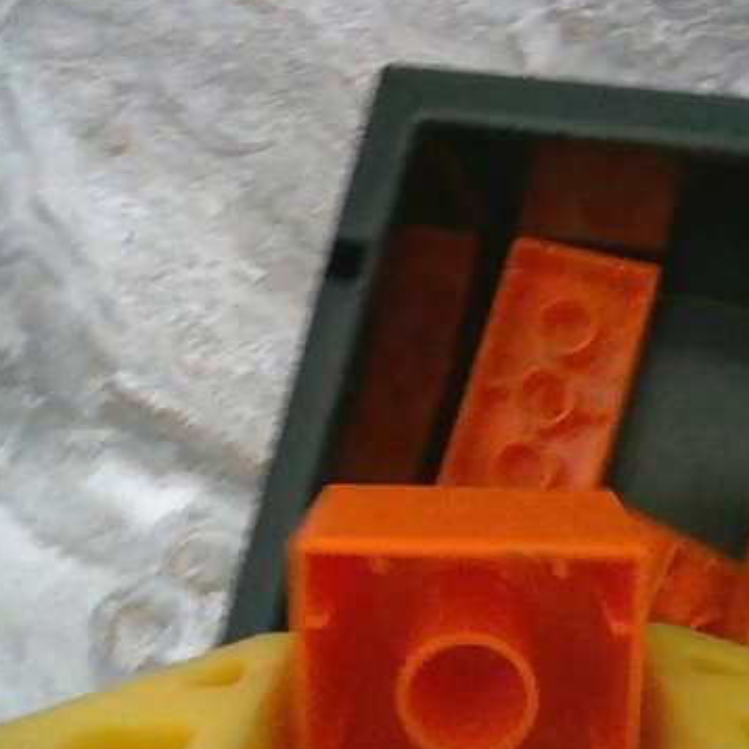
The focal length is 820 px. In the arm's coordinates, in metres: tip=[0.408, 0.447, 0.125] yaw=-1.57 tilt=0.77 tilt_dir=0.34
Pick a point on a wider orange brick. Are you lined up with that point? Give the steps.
Wider orange brick: pixel (471, 620)
Spot straight below the gripper: (468, 667)
Error right in the picture ≈ 0.007 m
Error up in the picture ≈ 0.006 m
Picture right, in the arm's axes = (cos(yaw), sin(yaw)) = (cos(-1.57), sin(-1.57)) = (0.001, -1.000)
Picture up, in the arm's axes = (-sin(yaw), cos(yaw)) = (1.000, 0.001)
Move = error right * picture right + error up * picture up = 0.007 * (0.001, -1.000) + 0.006 * (1.000, 0.001) = (0.006, -0.007) m
Goal = tip + move = (0.408, 0.447) + (0.006, -0.007) = (0.414, 0.440) m
Distance to move = sqrt(0.006^2 + (-0.007)^2) = 0.009 m
Lined up (within 0.02 m)? 0.009 < 0.02, so yes
